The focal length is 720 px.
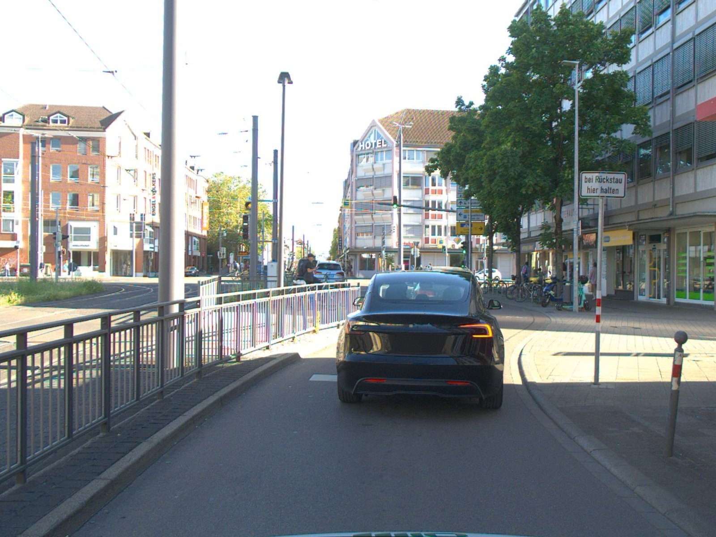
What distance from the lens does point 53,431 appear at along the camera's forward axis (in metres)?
5.02

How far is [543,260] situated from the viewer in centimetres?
4721

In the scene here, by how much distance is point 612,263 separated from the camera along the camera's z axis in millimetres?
36141

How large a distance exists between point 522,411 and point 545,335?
8.25 meters

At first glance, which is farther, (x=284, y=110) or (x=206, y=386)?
(x=284, y=110)

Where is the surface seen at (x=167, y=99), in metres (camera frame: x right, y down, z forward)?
(-2.56, -2.16, 9.75)

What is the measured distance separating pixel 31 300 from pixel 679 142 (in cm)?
2527

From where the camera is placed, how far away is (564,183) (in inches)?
1074

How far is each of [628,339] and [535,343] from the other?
2.34 metres

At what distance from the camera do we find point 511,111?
2883 cm

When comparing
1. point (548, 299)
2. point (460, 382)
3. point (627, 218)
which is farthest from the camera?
point (627, 218)

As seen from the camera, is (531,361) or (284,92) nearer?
(531,361)

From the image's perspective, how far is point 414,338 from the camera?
726 centimetres

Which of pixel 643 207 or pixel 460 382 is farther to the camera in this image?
pixel 643 207

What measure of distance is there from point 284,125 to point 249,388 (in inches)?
218

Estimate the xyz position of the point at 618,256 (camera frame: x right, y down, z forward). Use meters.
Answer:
(13.10, -0.57, 36.11)

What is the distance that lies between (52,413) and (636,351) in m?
10.8

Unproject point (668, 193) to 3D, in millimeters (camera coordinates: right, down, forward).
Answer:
(12814, -2930, 29548)

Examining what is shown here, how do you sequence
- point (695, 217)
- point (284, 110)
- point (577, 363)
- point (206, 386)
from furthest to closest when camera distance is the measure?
1. point (695, 217)
2. point (284, 110)
3. point (577, 363)
4. point (206, 386)

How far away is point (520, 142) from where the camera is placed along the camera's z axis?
28.3 m

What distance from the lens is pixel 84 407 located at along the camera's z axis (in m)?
5.52

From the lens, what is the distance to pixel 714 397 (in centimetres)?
828

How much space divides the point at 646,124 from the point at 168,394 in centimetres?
2914
